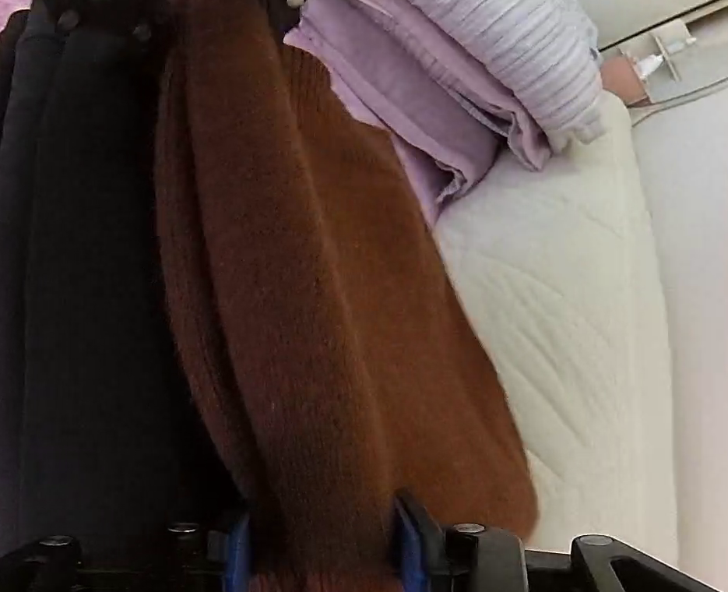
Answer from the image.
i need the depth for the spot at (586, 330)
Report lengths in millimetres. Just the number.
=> 577
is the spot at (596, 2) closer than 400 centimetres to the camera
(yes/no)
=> Yes
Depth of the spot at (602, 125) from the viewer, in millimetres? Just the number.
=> 912
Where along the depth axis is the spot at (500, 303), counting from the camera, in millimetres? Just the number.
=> 610
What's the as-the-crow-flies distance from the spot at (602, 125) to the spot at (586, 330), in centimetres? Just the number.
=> 50.2
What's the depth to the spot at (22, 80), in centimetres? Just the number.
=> 20.9
